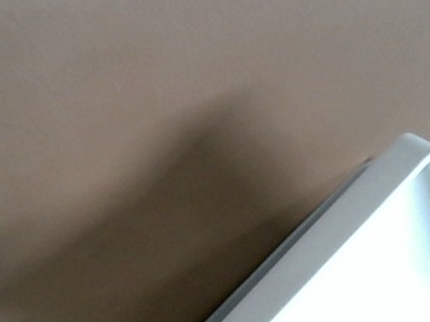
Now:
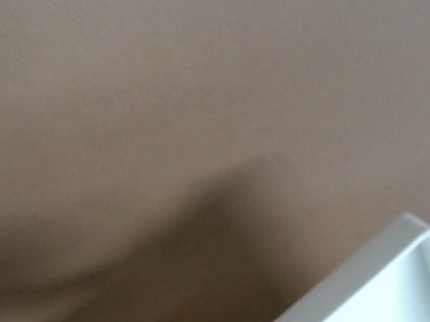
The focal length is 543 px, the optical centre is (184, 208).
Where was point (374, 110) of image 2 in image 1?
out of view
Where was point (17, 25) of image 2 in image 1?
out of view
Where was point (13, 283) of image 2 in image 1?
out of view
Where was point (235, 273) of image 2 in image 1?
[191, 131]
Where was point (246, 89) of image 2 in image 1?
out of view
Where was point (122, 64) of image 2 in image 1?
out of view
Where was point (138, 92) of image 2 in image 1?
out of view
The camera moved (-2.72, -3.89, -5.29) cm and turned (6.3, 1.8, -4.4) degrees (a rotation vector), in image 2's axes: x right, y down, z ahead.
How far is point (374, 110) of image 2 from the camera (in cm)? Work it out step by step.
Match in image 1: out of view, so can't triangulate
Depth ≈ 25.3 cm
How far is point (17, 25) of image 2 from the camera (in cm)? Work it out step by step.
Match in image 1: out of view, so can't triangulate
Depth ≈ 15.9 cm
